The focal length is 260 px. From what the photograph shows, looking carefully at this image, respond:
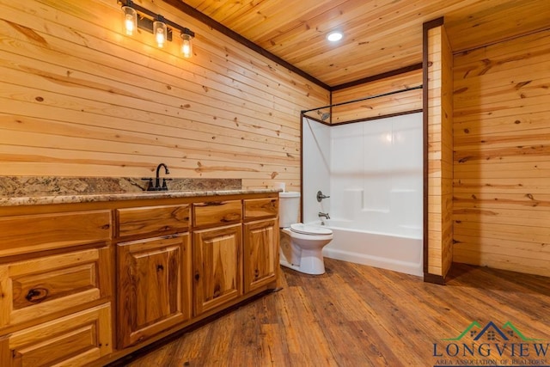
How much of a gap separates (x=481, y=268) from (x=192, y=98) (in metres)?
3.54

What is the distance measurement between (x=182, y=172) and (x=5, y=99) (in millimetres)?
1080

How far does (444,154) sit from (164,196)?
2567mm

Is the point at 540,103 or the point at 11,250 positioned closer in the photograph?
the point at 11,250

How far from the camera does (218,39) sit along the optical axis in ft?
7.97

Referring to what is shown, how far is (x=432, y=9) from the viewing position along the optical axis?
2295 millimetres

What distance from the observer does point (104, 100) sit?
67.8 inches

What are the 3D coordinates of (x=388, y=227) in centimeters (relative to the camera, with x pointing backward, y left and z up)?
(-344, -152, -59)

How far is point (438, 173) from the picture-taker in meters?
2.40

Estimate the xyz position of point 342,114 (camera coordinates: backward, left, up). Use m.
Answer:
(-3.89, -1.02, 1.04)

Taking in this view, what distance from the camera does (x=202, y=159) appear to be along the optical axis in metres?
2.29

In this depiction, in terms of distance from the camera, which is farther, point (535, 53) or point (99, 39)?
point (535, 53)

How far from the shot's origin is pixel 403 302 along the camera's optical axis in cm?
206

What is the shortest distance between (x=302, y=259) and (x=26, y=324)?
2.14 m

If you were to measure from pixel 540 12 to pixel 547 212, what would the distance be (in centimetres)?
194

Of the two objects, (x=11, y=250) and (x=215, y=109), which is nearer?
(x=11, y=250)

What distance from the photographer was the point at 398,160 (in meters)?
3.39

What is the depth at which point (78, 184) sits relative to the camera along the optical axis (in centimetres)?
160

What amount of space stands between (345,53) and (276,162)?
1513 millimetres

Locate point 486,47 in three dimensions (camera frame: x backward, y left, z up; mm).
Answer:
(-2932, -2416, 1549)

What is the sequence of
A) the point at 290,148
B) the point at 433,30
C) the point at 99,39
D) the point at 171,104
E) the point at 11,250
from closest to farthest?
the point at 11,250, the point at 99,39, the point at 171,104, the point at 433,30, the point at 290,148

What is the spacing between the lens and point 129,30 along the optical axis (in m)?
1.74

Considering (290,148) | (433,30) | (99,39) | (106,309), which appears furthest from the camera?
(290,148)
